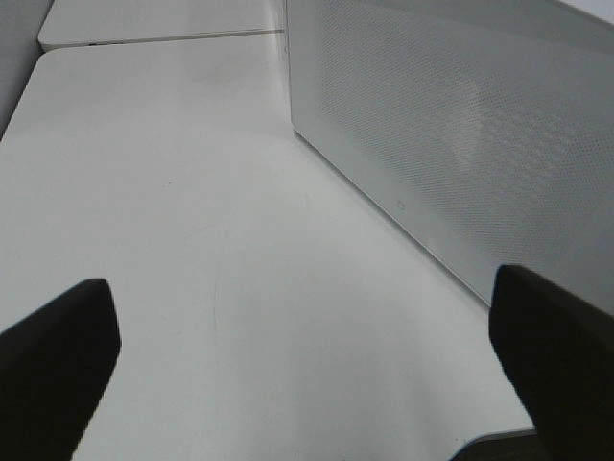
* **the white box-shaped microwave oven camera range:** 0.317 m
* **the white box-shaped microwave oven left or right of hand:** right
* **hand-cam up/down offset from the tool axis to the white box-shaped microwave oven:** up 0.021 m
